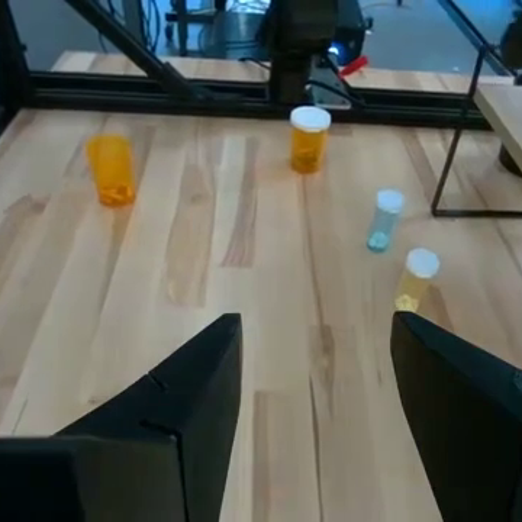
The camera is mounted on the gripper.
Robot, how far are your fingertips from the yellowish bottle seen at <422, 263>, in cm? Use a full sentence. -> The straight-line distance between the gripper tips and the yellowish bottle seen at <422, 263> is 29.6cm.
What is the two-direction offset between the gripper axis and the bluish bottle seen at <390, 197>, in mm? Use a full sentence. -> To center the bluish bottle seen at <390, 197> on the tool axis, the gripper moves 91mm to the right and 47mm down.
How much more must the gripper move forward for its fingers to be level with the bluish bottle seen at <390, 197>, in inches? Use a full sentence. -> Depth-wise, along the approach, the bluish bottle seen at <390, 197> lies in front of the fingers by 13.4in.
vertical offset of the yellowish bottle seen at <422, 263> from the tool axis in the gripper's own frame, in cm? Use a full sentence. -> The up/down move of the end effector in its own frame that lines it up with the yellowish bottle seen at <422, 263> is 8.3cm down.
